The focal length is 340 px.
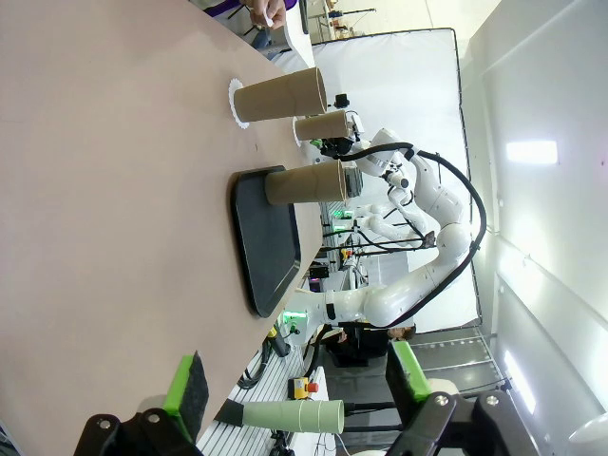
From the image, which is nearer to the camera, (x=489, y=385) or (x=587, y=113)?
(x=587, y=113)

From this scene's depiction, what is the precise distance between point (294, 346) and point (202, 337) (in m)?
0.848

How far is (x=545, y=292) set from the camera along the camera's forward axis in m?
2.497

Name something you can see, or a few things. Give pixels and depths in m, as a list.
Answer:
- tray [267,242]: 0.684 m

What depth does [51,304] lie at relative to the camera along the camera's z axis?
208 millimetres

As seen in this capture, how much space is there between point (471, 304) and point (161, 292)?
4169 millimetres

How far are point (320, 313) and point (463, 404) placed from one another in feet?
3.499

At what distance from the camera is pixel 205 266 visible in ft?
1.466

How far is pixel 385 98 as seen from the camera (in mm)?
3362

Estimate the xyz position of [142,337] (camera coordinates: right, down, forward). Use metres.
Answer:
(-0.158, 0.105, 0.308)

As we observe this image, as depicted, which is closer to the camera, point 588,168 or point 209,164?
point 209,164

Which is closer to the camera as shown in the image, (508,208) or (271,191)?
(271,191)

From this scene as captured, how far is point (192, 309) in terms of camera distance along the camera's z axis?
40.3 cm

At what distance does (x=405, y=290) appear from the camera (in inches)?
40.58

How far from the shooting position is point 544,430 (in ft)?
7.202

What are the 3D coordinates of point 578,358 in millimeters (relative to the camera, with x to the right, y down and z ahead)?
(2094, 959, 1868)

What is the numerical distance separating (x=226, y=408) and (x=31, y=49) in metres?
0.742

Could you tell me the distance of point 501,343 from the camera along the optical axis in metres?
3.585
